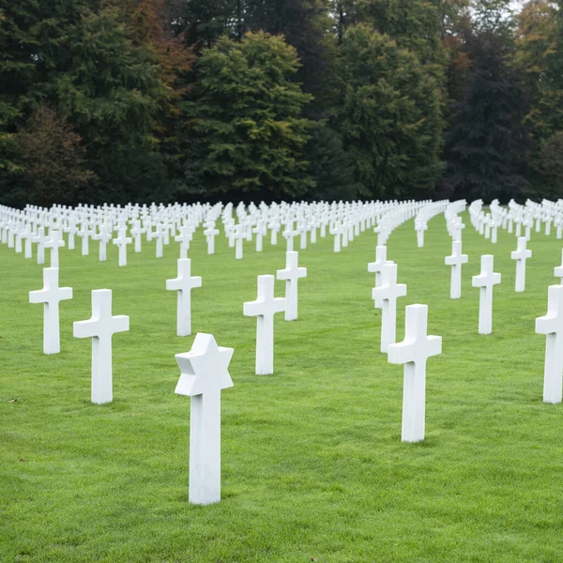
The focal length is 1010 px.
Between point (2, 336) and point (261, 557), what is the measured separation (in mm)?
7549

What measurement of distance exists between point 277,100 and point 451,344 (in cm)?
4941

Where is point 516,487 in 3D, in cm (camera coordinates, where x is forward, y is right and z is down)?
(614, 142, 125)

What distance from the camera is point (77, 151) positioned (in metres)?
50.3

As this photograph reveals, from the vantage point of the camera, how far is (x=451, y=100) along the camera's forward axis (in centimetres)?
7625

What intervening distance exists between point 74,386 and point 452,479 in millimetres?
4020

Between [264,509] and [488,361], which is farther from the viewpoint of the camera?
[488,361]

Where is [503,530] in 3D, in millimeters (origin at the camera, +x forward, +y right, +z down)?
(5465, 1196, 1342)

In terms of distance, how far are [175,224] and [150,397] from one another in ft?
85.5

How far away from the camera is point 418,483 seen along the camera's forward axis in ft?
20.4

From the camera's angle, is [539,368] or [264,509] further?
[539,368]

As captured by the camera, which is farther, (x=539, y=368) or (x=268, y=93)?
(x=268, y=93)

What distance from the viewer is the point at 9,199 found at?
48.9 meters

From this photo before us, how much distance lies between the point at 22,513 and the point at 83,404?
269 cm

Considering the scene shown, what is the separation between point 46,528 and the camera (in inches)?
214

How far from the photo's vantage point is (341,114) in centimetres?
6781

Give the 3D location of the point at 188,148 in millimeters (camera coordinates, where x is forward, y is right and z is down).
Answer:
(60125, -5534, -7870)

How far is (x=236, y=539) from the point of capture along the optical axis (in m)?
5.29

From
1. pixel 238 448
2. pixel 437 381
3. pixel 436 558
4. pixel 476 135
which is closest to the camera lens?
pixel 436 558

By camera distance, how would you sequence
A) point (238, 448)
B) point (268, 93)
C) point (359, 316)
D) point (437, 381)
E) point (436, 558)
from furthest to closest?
1. point (268, 93)
2. point (359, 316)
3. point (437, 381)
4. point (238, 448)
5. point (436, 558)

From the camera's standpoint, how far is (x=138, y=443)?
7109 millimetres

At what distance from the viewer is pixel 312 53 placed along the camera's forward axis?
65812 millimetres

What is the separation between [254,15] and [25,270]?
47885 millimetres
